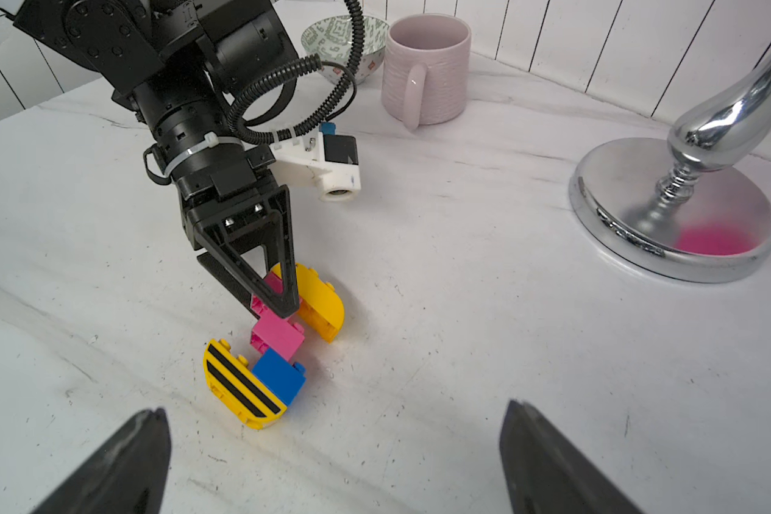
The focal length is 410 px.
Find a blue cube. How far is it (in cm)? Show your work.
Position in the image: (278, 373)
Opposite edges: (260, 358), (299, 389)
Size in pixels = sqrt((299 - 260)**2 + (389 - 358)**2) = 50 px
Physical size ~ 3.2 cm
Distance from the camera = focal length * physical size / size in pixels = 410 * 3.2 / 50 = 26.2 cm
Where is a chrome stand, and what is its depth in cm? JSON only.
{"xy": [675, 212], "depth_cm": 34.3}
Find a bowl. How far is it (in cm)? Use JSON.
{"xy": [336, 33], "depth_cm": 56.4}
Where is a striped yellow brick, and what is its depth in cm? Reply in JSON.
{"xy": [238, 393], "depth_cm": 26.0}
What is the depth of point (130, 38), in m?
0.26
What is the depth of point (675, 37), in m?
0.43
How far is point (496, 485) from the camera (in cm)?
24.4
